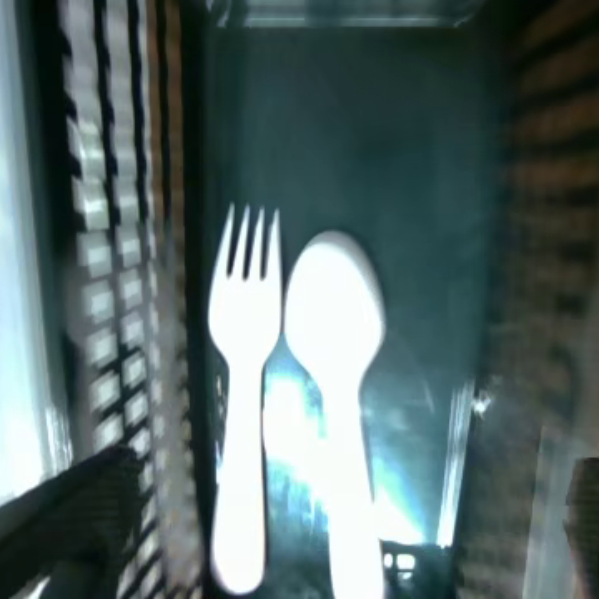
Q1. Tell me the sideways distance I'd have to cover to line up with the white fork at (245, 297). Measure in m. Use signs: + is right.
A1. -0.042

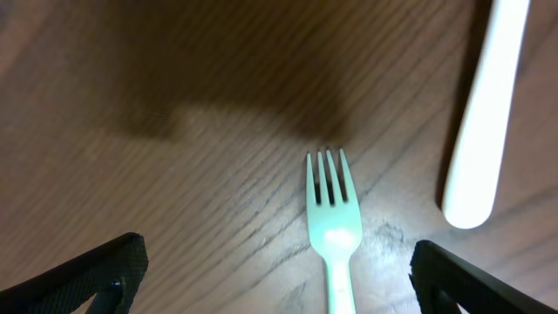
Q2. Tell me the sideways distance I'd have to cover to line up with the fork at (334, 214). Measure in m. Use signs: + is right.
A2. 0.027

